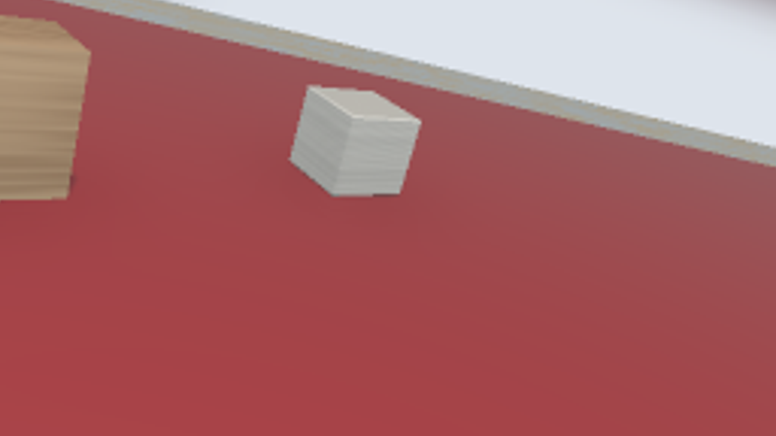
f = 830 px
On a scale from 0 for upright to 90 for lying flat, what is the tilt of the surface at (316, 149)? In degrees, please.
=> ~0°
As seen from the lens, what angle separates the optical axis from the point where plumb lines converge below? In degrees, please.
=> ~68°
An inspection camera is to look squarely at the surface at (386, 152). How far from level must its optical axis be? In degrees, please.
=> ~0°
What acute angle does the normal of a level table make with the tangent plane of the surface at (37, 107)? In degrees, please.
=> ~0°
